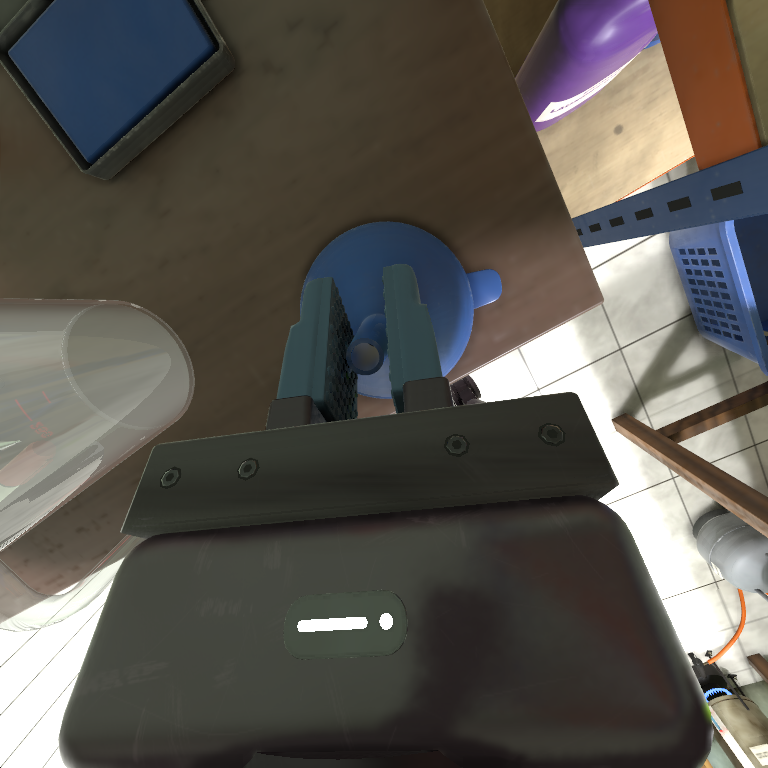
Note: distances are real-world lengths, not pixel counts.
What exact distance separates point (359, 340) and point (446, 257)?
123 mm

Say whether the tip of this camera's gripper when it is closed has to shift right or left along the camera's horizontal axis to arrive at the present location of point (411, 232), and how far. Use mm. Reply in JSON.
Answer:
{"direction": "right", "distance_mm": 23}

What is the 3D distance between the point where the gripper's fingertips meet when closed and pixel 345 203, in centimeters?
11.3

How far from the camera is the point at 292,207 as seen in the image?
205 mm

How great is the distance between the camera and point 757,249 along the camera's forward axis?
3.358ft

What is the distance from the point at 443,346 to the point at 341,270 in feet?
0.24

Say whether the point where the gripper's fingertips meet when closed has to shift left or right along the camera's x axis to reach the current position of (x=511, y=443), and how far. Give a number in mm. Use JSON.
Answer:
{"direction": "right", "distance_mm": 30}

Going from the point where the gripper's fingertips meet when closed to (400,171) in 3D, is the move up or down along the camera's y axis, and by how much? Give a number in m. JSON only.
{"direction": "up", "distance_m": 0.099}

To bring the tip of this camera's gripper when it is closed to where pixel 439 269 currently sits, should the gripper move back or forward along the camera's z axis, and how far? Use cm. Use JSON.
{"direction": "forward", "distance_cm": 5.9}

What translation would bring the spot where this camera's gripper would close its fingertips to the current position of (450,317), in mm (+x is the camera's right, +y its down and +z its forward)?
(45, -10, 62)

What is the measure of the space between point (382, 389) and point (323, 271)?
0.08 metres

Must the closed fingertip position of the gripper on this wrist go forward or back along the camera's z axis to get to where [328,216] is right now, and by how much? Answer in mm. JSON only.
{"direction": "forward", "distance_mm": 77}

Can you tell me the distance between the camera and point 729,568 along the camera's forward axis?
116.3cm

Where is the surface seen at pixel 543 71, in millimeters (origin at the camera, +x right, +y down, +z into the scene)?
(199, -390, 406)

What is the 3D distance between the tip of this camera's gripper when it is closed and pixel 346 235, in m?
0.10

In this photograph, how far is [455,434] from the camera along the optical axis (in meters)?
0.06

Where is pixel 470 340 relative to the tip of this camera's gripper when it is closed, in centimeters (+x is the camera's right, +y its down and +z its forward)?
(6.6, -0.1, 9.5)

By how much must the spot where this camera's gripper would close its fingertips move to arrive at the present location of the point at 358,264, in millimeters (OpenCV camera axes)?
(-8, -36, 49)

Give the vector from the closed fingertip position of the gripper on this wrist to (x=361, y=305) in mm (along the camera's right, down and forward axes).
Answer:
(-5, -9, 29)

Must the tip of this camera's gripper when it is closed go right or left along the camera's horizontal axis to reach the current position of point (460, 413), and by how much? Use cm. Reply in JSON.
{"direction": "right", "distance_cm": 2.2}
